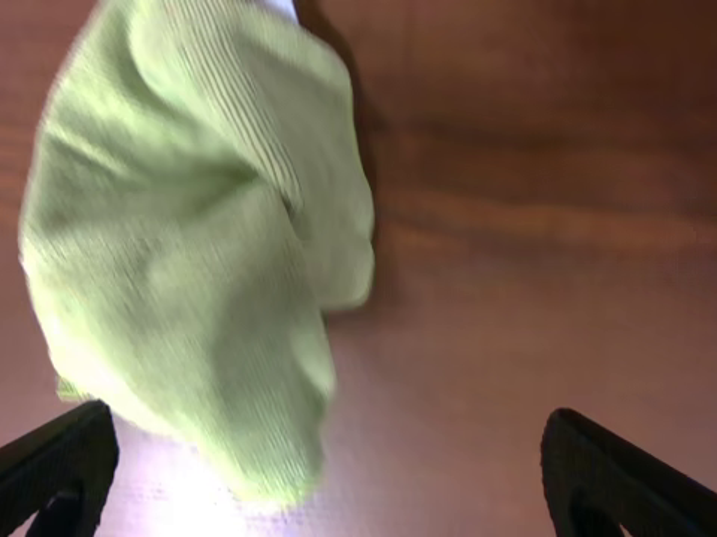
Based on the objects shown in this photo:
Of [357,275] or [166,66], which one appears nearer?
[166,66]

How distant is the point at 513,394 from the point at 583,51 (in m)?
0.15

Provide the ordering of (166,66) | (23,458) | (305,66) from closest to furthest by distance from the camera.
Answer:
(23,458), (166,66), (305,66)

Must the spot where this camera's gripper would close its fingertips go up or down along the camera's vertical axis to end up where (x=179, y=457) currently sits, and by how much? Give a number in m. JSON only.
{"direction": "down", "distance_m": 0.052}

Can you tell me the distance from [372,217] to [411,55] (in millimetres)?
75

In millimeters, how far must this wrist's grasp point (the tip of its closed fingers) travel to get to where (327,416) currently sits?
126

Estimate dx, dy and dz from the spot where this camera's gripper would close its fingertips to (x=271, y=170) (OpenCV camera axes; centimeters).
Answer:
(-2.5, -7.0, 7.9)

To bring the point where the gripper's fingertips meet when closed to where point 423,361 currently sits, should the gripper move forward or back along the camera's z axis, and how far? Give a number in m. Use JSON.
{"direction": "forward", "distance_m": 0.121}

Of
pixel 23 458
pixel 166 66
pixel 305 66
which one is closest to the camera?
pixel 23 458

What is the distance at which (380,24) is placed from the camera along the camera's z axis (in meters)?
0.22

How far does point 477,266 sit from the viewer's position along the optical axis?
0.712 feet

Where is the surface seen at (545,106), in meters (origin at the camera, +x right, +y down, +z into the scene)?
(0.082, -0.071, 0.218)

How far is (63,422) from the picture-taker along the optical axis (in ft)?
0.26

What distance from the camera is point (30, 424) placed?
215mm

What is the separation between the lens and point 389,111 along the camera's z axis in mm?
218

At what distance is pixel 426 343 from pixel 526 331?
0.04 m

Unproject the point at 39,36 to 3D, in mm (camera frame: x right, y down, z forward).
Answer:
(-152, -111, 219)

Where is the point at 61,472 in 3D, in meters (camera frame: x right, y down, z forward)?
(-0.047, 0.033, 0.074)

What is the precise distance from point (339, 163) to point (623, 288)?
0.439 feet

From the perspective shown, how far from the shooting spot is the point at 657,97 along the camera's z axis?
0.22 meters

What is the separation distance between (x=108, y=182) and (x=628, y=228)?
218 mm

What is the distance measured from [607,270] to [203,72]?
0.18 m

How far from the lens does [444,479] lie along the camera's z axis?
0.21 m

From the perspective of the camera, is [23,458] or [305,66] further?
[305,66]

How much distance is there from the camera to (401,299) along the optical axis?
0.711 feet

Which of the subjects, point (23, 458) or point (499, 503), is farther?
point (499, 503)

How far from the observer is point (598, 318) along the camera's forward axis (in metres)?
0.22
